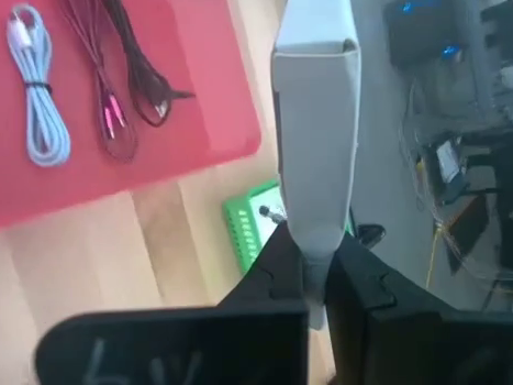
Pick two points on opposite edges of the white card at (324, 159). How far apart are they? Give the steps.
True span ≈ 1.4 cm
Edges: (279, 159), (354, 159)
Apparent span = 354 − 279 = 75 px
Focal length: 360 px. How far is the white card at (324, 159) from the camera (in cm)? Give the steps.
Distance = focal length × true span / apparent span = 360 × 1.4 / 75 = 6.7 cm
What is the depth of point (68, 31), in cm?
28.2
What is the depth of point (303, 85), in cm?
6.1
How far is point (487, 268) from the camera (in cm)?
390.8
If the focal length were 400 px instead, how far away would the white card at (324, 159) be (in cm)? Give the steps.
Distance = focal length × true span / apparent span = 400 × 1.4 / 75 = 7.5 cm
